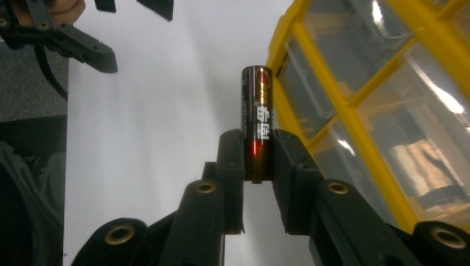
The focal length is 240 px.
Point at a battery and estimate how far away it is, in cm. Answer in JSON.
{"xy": [256, 74], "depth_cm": 11.4}
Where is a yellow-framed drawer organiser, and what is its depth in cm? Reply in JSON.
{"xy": [369, 58], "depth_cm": 20.1}
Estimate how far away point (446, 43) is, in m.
0.142
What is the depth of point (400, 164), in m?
0.193
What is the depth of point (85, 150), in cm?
28.7
